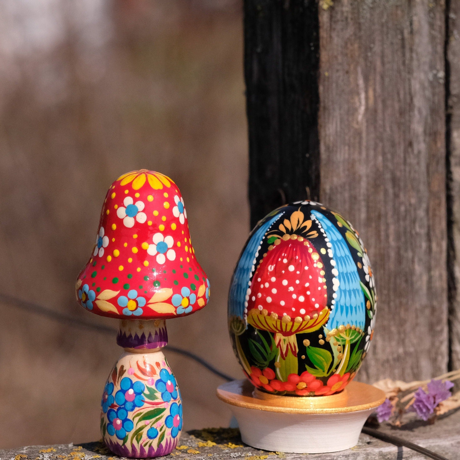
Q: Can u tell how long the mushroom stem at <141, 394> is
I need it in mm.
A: 58 mm
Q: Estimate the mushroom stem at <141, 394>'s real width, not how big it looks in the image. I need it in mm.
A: 32 mm
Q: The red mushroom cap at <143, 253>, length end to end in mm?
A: 62 mm
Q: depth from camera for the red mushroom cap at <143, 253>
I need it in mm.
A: 367 mm
